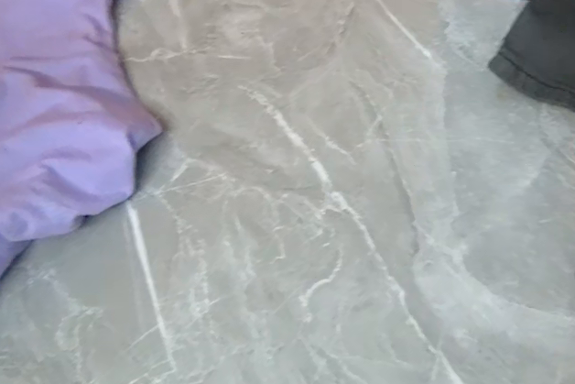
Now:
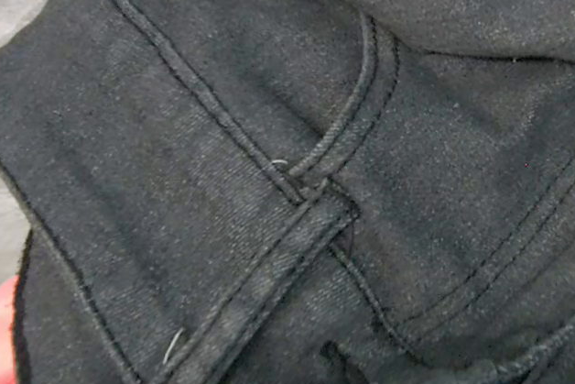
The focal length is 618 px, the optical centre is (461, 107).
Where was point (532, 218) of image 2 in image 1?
out of view
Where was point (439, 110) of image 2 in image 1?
out of view
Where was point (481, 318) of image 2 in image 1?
out of view
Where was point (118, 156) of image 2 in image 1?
out of view
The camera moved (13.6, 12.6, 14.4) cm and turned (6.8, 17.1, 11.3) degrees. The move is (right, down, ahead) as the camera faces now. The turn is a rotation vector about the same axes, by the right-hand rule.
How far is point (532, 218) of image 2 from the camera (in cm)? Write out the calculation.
Match in image 1: out of view, so can't triangulate
Depth ≈ 16.8 cm
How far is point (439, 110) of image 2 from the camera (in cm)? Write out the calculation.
Match in image 1: out of view, so can't triangulate
Depth ≈ 16.3 cm
